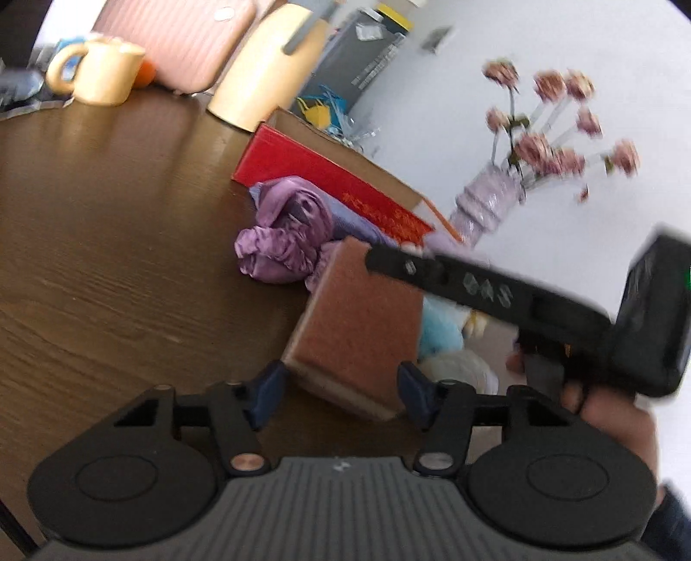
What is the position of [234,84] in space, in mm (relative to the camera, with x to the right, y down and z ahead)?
(-185, -347, 446)

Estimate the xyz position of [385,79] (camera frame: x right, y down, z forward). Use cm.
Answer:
(36.2, -180.2, 233.8)

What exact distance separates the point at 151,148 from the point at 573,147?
1061mm

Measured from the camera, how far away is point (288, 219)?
21.3 cm

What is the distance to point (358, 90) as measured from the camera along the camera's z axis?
267.2 centimetres

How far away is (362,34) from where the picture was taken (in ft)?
7.522

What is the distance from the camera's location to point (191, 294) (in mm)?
173

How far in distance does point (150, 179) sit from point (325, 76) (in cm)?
300.5

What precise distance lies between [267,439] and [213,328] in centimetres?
6.7

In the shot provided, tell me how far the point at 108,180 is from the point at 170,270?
11.0cm

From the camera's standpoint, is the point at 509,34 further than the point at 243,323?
Yes

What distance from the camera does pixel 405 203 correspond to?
603 millimetres

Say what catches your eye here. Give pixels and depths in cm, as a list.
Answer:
- sponge (359,328): 17.4 cm
- vase (488,207): 70.9 cm

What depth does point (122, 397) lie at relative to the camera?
0.342ft

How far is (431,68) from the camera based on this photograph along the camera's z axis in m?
1.721

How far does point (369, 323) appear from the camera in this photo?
0.179 meters

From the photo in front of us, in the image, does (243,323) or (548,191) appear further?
(548,191)

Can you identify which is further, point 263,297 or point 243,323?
point 263,297
